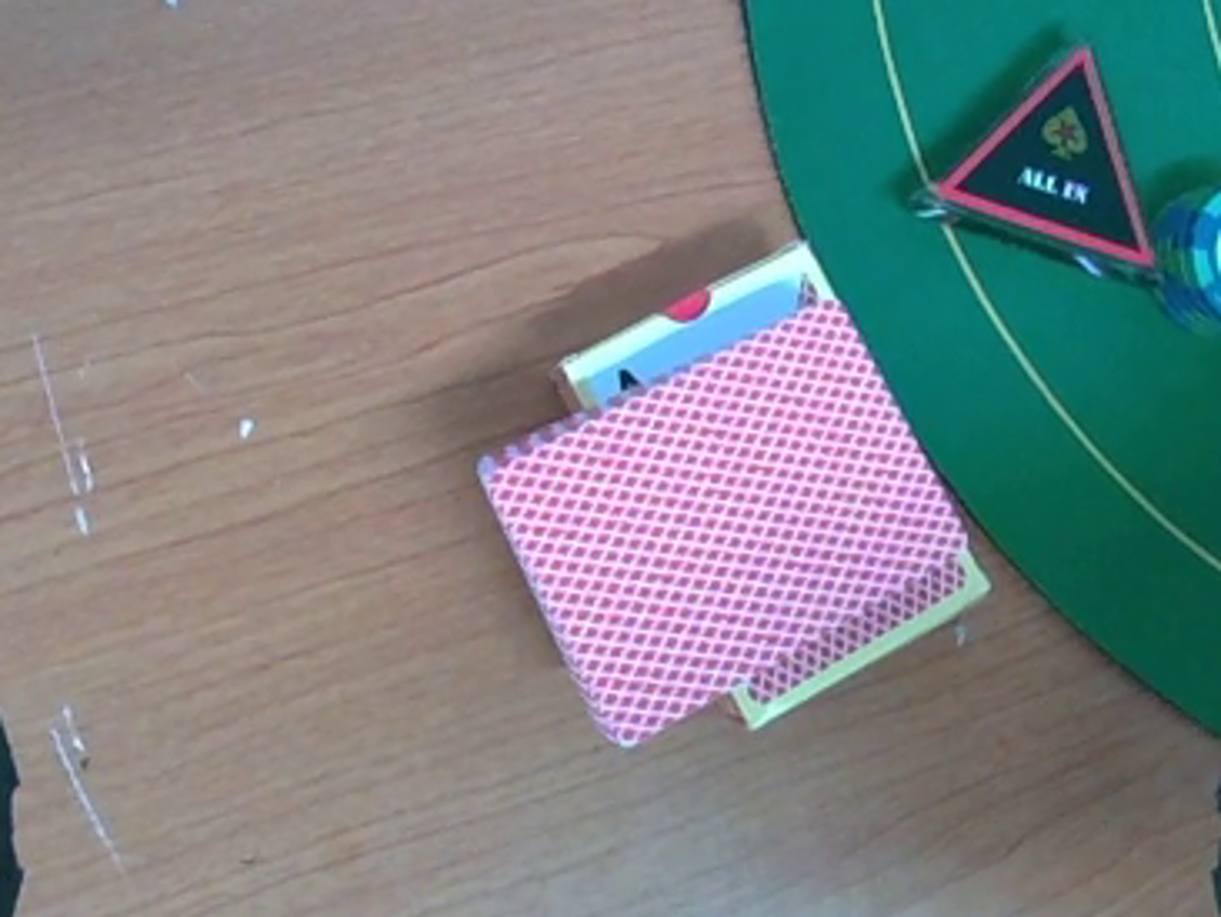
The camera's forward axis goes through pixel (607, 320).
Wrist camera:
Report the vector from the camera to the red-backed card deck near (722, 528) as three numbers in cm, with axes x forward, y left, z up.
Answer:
(27.9, -2.4, -4.4)
